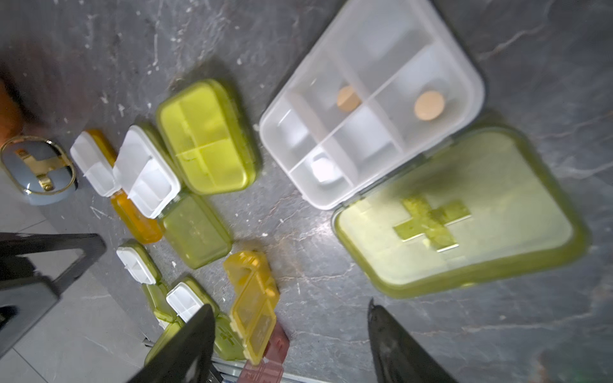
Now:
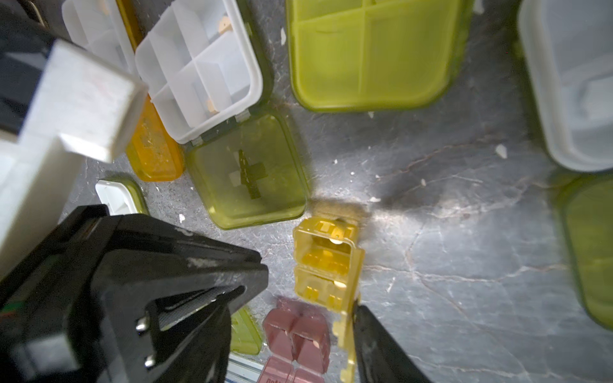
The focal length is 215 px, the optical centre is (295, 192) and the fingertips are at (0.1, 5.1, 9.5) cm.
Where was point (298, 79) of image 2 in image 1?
[190, 180]
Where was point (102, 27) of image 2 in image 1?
[93, 161]
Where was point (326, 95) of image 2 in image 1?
[207, 186]
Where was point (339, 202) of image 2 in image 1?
[249, 239]
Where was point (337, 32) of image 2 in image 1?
[192, 159]
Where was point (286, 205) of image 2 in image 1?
[223, 245]
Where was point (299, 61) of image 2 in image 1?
[186, 172]
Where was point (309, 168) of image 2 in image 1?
[225, 221]
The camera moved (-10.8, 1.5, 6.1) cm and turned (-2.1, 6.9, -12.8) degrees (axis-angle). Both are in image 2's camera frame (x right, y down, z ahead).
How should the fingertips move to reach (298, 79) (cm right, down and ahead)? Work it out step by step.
Match in image 1: (190, 180)
Lens distortion: small
With the camera's turn undone = (190, 180) rotated by (2.1, -6.9, 12.8) degrees = (162, 143)
Disparity in x = 162 - 298 = -136 px
Pixels from centre = 162 - 295 = -133 px
Depth = (focal length * move right - pixels from centre * move ahead) / disparity = (215 * (-10.8) - (-133) * 6.1) / (-136) = (-2322 - (-811.3)) / (-136) = -1510.7 / (-136) = 11.1 cm
Right of the camera ≈ 0.1 cm
Down from the camera ≈ -5.4 cm
Offset = (right, down, depth) - fingertips = (0.1, -5.4, 11.1) - (0.1, 5.1, 9.5) = (0.0, -10.5, 1.6) cm
Between the fingers? no
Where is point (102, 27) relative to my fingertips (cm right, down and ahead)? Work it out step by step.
Match in image 1: (93, 161)
Lens distortion: small, but non-square pixels can throw off triangulation
Estimated depth ≈ 15.9 cm
Right of the camera ≈ -14.3 cm
Down from the camera ≈ -11.4 cm
Offset = (right, down, depth) - fingertips = (-14.3, -11.4, 15.9) - (0.1, 5.1, 9.5) = (-14.4, -16.5, 6.4) cm
Between the fingers? no
